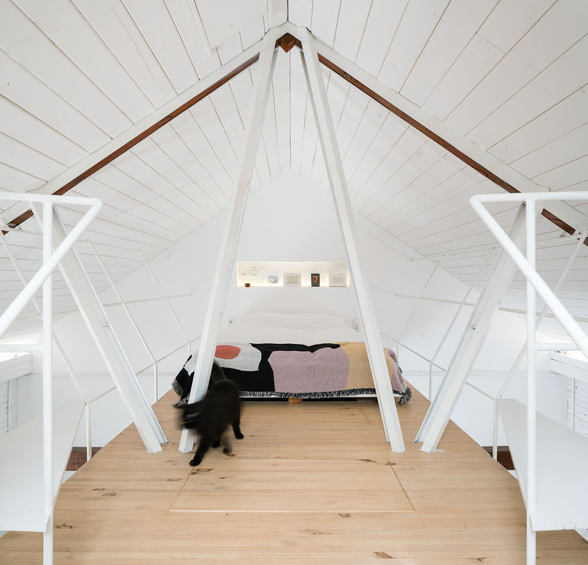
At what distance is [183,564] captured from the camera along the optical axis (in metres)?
0.96

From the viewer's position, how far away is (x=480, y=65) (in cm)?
135

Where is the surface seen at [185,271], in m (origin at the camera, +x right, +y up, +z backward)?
(-1.17, 0.12, -4.20)

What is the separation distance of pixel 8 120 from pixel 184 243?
2.92 m

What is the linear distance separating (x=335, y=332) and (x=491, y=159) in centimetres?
189

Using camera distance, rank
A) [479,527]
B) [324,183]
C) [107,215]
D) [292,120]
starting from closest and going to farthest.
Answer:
1. [479,527]
2. [107,215]
3. [292,120]
4. [324,183]

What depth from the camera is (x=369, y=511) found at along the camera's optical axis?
1192mm

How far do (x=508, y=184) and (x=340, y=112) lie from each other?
1.06m

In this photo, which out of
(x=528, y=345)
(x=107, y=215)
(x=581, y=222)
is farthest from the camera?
(x=107, y=215)

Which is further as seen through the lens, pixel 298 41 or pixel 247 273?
pixel 247 273

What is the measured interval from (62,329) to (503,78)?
4.47 m

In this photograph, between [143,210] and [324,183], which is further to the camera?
[324,183]

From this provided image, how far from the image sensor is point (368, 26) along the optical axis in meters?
1.53

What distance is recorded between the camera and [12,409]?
4090mm

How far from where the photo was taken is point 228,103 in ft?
7.15

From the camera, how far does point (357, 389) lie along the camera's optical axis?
2.23 metres

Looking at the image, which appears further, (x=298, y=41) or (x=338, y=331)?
(x=338, y=331)

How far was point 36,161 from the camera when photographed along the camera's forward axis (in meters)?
1.56

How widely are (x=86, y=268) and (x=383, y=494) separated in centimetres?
281

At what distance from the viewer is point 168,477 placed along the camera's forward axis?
4.57 ft

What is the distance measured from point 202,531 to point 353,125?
2.16 meters

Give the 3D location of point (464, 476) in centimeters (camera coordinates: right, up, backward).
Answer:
(61, -69, -140)

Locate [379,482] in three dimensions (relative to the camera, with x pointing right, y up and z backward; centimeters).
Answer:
(30, -70, -136)
